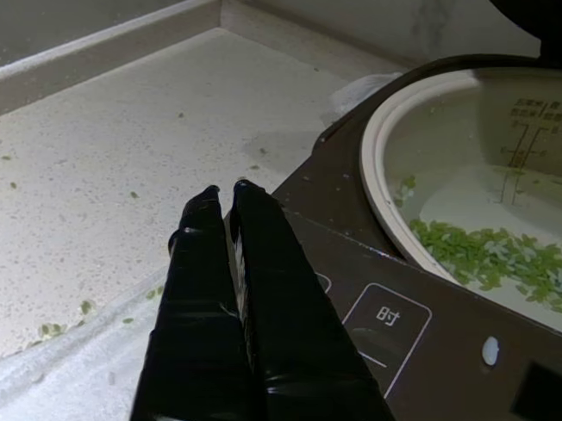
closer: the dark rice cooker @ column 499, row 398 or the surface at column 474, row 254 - the dark rice cooker @ column 499, row 398
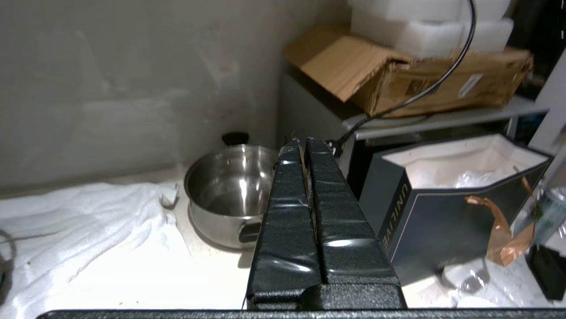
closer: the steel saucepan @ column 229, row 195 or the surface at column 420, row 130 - the surface at column 420, row 130
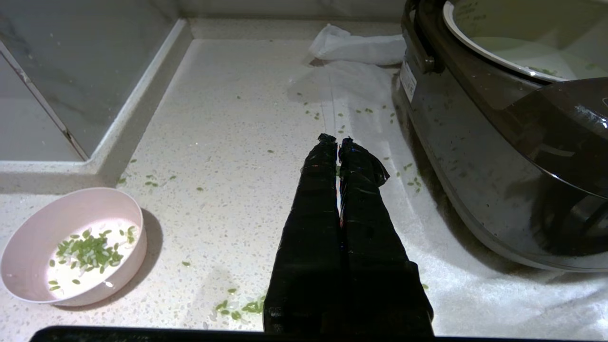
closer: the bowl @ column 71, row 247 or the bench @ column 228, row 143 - the bowl
